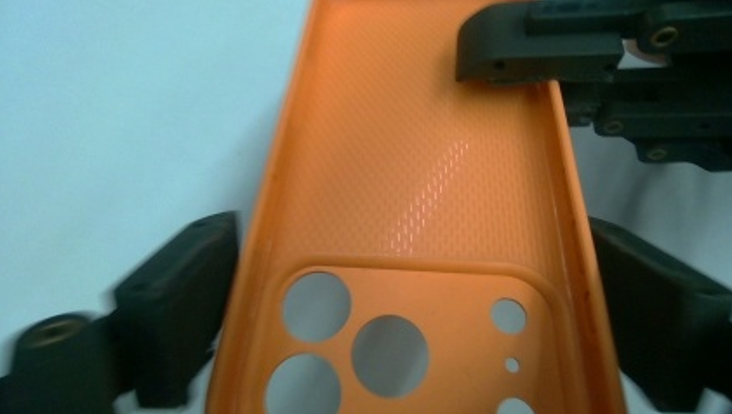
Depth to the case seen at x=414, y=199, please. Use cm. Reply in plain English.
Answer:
The camera is 9.7 cm from the case seen at x=414, y=199.
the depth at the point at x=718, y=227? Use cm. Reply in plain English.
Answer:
17.6 cm, roughly.
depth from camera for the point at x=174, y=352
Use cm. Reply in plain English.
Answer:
It's 6.4 cm away.
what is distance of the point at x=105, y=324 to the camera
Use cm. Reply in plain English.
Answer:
The point at x=105, y=324 sits about 6.0 cm away.
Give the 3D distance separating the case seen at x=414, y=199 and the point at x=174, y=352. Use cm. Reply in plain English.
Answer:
About 6.2 cm, straight-line.
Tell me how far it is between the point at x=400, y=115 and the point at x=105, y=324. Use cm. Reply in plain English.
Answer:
The distance is about 8.7 cm.
